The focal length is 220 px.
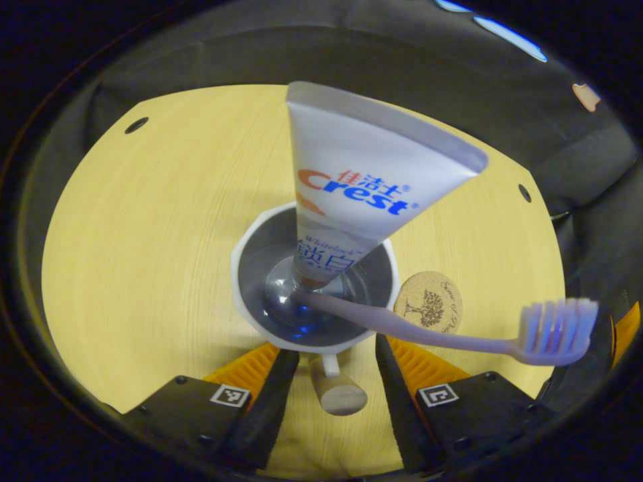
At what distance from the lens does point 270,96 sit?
0.906 ft

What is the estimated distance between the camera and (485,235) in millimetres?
227

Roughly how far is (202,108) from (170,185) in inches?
7.53

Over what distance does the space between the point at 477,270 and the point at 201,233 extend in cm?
30.5

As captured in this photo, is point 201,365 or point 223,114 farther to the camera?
point 223,114

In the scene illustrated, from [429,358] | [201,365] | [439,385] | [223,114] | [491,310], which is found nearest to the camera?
[439,385]

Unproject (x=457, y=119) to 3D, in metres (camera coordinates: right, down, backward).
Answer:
(0.288, -0.308, -0.324)

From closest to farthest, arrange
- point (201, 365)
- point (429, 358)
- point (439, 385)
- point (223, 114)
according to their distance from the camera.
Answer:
1. point (439, 385)
2. point (429, 358)
3. point (201, 365)
4. point (223, 114)

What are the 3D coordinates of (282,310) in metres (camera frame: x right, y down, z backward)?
(-0.032, 0.063, -0.162)

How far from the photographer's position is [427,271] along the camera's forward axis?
196 mm

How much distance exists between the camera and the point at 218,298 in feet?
0.521

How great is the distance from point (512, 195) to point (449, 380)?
1.383 ft

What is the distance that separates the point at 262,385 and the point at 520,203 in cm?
49.5

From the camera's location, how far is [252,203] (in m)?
0.196

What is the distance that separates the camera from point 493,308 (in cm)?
19.1

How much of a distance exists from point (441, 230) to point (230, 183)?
0.237 meters

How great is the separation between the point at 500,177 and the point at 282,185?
404 millimetres

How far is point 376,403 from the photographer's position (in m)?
0.141

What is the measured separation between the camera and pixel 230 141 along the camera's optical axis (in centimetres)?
22.5

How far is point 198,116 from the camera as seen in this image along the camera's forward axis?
0.792ft

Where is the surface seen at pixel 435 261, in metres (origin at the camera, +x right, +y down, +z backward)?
(0.119, 0.024, -0.201)

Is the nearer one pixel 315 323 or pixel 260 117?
pixel 315 323

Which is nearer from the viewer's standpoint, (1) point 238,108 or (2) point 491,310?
(2) point 491,310
